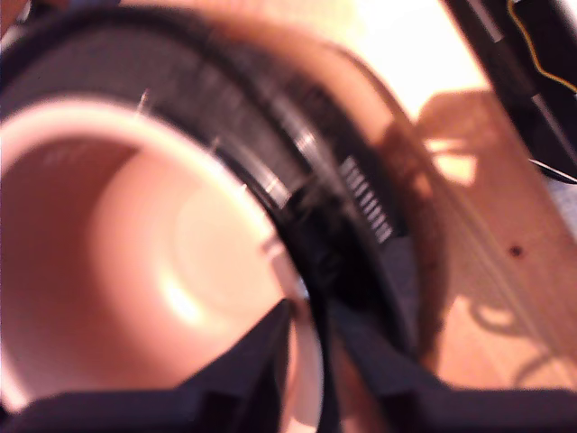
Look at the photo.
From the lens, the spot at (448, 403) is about 5 cm away.
